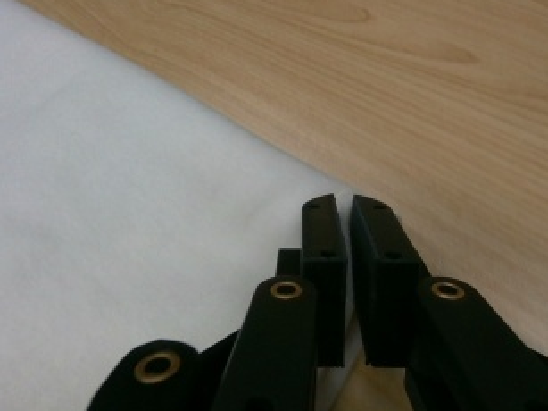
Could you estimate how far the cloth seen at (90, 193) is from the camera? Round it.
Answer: The camera is 12 cm from the cloth seen at (90, 193).
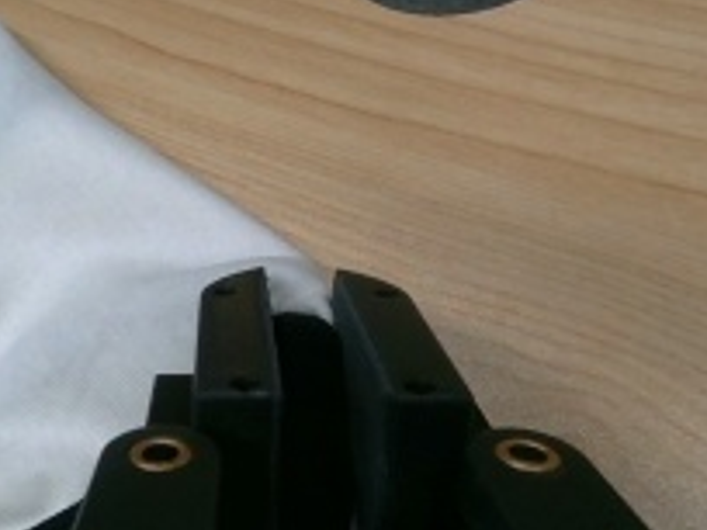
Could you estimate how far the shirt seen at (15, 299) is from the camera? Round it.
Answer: The camera is 11 cm from the shirt seen at (15, 299).
